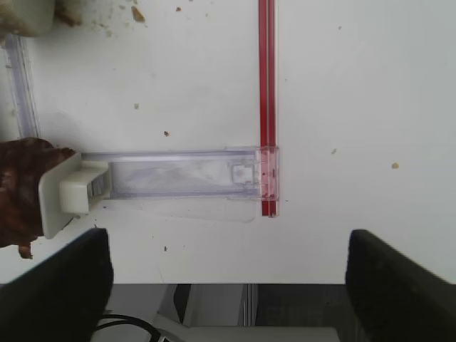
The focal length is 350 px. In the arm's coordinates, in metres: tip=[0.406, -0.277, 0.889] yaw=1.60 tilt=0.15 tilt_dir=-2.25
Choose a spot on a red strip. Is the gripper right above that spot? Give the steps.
Red strip: at (265, 122)
Going straight down, the gripper lands at: (249, 157)
Error right in the image: about 0.011 m
Error up in the image: about 0.025 m
Image right, in the arm's axes = (cos(yaw), sin(yaw)) = (cos(1.60), sin(1.60)) = (-0.029, 1.000)
Image up, in the arm's axes = (-sin(yaw), cos(yaw)) = (-1.000, -0.029)
Move = error right * image right + error up * image up = 0.011 * (-0.029, 1.000) + 0.025 * (-1.000, -0.029) = (-0.025, 0.010) m
Goal = tip + move = (0.406, -0.277) + (-0.025, 0.010) = (0.381, -0.267) m
Distance to move = sqrt((-0.025)^2 + 0.010^2) = 0.027 m
Lined up (within 0.02 m)? 0.027 >= 0.02, so no
